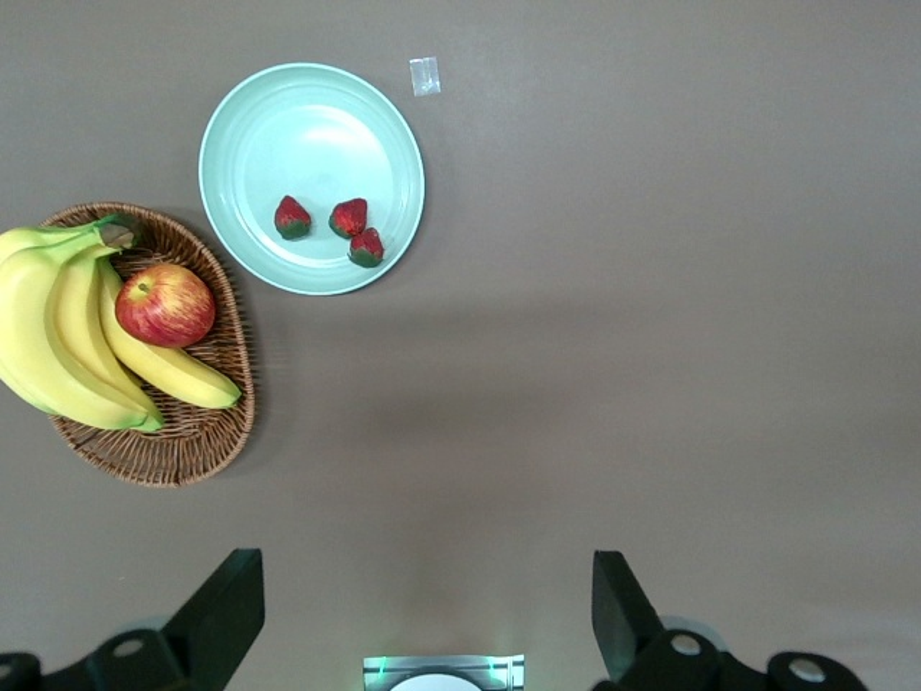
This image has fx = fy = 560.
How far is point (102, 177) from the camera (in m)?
0.510
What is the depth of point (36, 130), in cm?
49.8
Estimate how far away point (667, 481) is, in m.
0.604
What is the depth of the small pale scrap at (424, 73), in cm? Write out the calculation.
Actual span: about 3.1 cm
Opposite edges: (422, 57), (428, 94)
Span in the image = sqrt((428 - 422)^2 + (94 - 57)^2) = 37 px
Depth = focal length * actual span / span in the image = 560 * 3.1 / 37 = 46.9 cm
